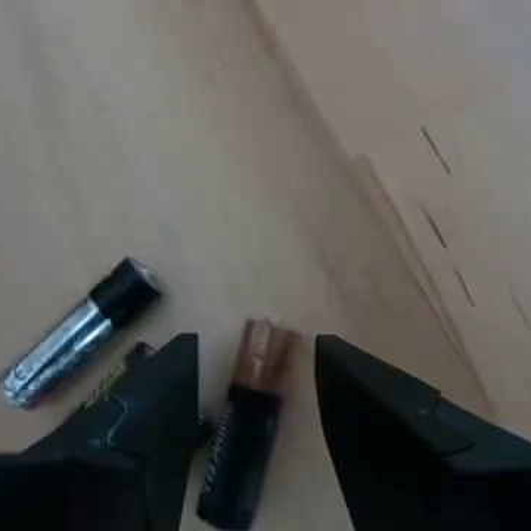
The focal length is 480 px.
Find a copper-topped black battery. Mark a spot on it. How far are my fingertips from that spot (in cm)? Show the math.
Where the fingertips would meet: pixel (255, 350), depth ≈ 10.9 cm
Copper-topped black battery: pixel (245, 434), depth ≈ 11.1 cm
Forward = object depth - fingertip depth = 11.1 - 10.9 = 0.2 cm
Right of the fingertips ≈ -0.2 cm
Down from the fingertips ≈ 2.0 cm
Total distance = √(forward² + right² + down²) = √(0.2² + (-0.2)² + 2.0²) = 2.0 cm
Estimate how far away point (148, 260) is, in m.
0.135
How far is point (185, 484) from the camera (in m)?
0.086
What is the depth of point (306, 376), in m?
0.120
